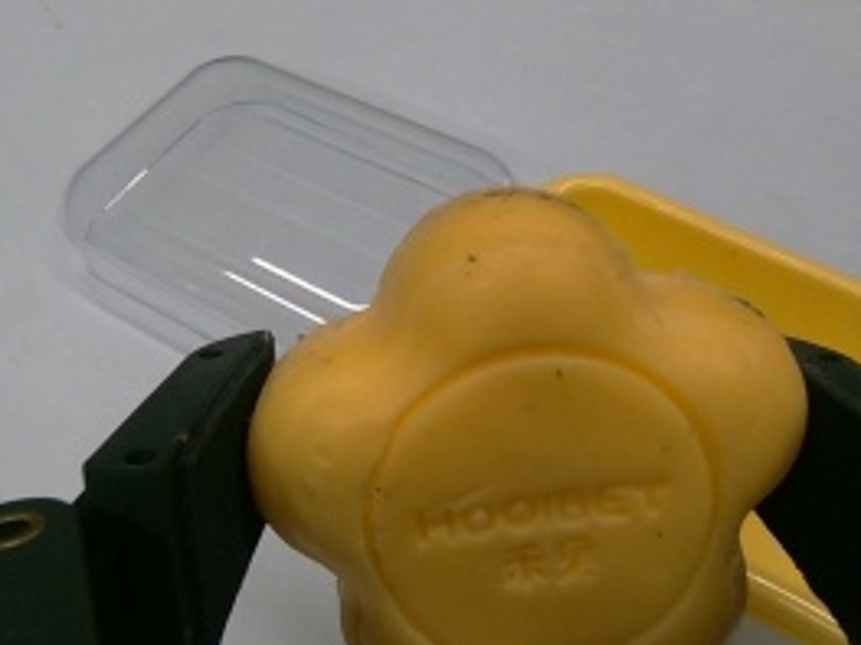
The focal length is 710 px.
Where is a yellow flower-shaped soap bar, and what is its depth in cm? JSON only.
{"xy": [528, 430], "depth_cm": 6.7}
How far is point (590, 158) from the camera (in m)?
0.254
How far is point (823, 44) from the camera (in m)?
0.286
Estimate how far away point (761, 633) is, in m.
0.157
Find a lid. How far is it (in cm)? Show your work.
Position in the image: (247, 201)
Opposite edges: (125, 317), (371, 110)
Size in pixels = √((371 − 125)² + (317 − 110)²) = 322 px
Actual size ≈ 11.6 cm
Distance = focal length × actual size ÷ size in pixels = 710 × 11.6 ÷ 322 = 25.6 cm
